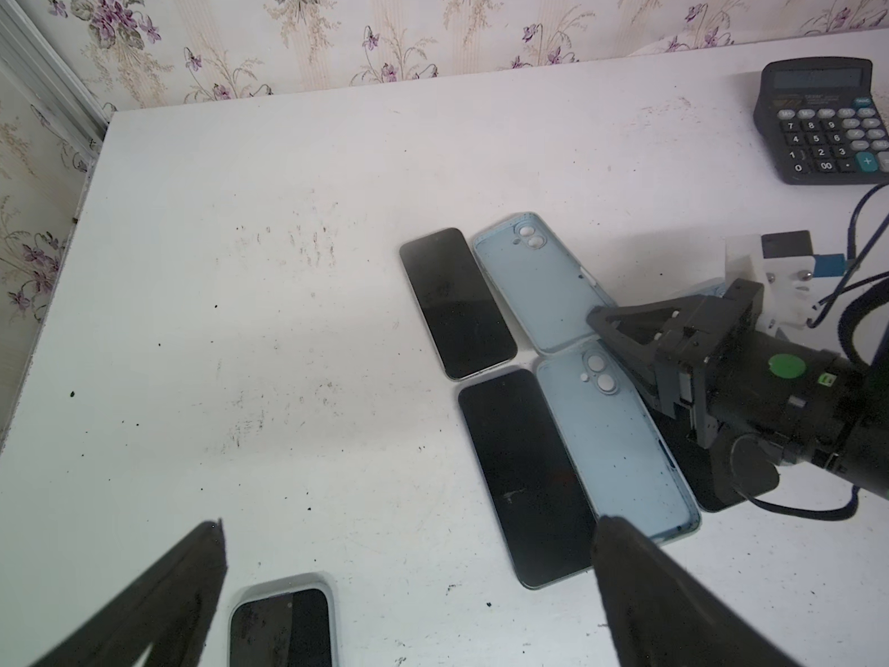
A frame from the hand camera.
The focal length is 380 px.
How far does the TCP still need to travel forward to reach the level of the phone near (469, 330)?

254 millimetres

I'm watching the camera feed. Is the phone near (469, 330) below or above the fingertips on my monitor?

Above

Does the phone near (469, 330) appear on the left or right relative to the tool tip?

Right

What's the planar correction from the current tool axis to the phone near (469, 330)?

Right by 59 millimetres / down by 77 millimetres

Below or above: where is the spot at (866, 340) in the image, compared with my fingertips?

Above

